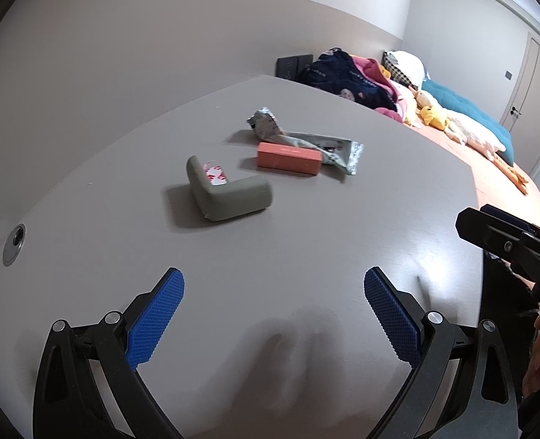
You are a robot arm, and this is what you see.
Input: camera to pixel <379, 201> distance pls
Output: 21.1 cm
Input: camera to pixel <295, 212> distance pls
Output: 19.7 cm
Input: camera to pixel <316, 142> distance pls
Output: 24.8 cm
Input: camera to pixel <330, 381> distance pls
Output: 11.3 cm
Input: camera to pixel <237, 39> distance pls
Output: 32.5 cm
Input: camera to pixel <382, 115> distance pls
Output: 35.3 cm
